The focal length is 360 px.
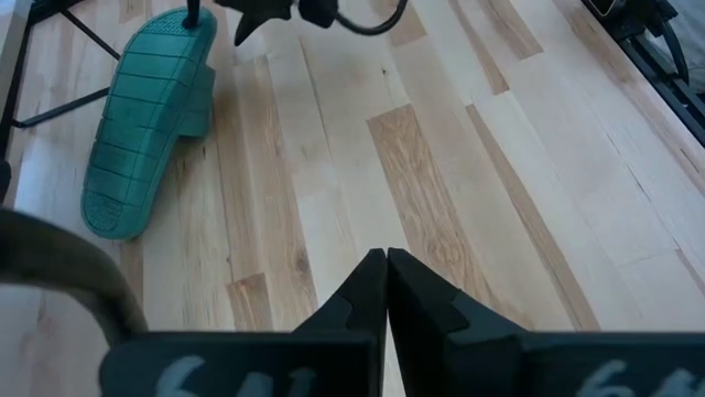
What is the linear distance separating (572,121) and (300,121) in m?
0.254

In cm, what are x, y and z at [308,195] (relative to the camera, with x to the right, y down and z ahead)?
(-4.4, -0.6, 34.1)

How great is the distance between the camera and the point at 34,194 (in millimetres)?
447

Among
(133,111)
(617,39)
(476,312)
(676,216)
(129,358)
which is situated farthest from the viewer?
(133,111)

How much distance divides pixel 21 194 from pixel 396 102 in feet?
1.601

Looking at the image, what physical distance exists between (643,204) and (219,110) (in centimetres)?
41.6

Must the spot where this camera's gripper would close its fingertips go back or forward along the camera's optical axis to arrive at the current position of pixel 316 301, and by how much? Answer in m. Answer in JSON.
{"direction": "forward", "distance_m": 0.192}

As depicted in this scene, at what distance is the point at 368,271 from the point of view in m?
0.084

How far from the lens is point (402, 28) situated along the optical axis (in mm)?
386

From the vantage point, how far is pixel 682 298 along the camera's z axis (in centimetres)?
23.7

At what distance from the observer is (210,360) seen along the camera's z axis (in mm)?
34

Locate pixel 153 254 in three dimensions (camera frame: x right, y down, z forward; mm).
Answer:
(-207, 53, 365)

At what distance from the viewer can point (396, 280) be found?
0.273 ft

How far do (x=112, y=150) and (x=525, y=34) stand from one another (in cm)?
42.3

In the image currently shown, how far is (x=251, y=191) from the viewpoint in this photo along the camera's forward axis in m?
0.361

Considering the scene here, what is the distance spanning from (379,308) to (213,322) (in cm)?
29.9

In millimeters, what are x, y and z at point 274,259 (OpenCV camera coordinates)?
(-73, 52, 326)

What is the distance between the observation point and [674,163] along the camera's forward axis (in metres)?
0.267

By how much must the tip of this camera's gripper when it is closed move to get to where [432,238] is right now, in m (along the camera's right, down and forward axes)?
(0.054, 0.011, 0.186)

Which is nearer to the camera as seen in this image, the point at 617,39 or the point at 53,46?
the point at 617,39

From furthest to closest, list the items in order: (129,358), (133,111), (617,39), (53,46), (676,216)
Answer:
(53,46) → (133,111) → (617,39) → (676,216) → (129,358)

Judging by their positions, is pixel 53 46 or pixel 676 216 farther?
pixel 53 46

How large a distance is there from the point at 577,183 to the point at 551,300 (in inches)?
3.76

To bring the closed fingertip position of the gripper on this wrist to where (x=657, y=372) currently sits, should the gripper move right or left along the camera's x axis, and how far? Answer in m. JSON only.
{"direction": "right", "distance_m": 0.021}

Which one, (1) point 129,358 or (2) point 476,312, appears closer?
(1) point 129,358

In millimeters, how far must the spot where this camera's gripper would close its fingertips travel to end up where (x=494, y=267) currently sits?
194

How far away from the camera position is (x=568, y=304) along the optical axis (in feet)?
0.828
